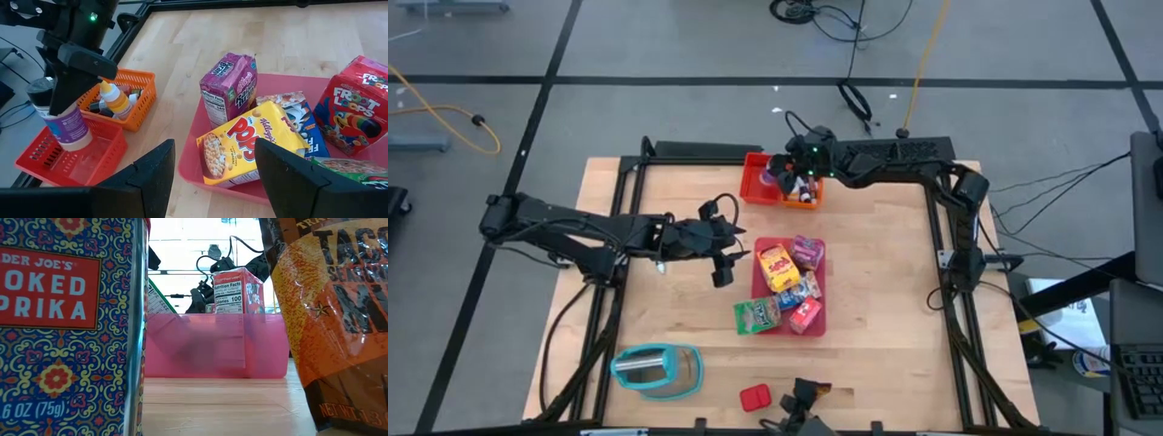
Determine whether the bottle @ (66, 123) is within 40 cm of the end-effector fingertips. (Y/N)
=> Y
